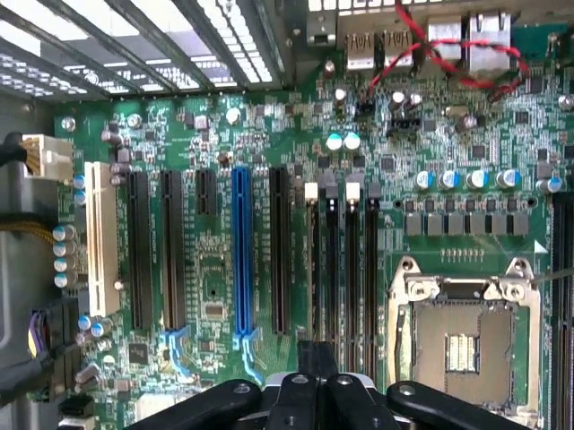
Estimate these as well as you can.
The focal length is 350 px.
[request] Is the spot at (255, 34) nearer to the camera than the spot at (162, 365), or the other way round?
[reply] the spot at (255, 34)
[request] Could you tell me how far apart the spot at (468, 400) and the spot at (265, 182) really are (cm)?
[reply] 16.0 cm
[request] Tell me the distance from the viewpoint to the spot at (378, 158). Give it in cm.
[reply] 18.9 cm
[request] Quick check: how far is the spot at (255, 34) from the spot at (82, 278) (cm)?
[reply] 17.3 cm
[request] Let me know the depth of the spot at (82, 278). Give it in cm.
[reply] 21.1 cm
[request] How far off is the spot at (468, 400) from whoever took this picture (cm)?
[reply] 18.6 cm
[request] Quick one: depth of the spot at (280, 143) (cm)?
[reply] 19.5 cm
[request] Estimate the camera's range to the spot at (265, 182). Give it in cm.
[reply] 19.7 cm
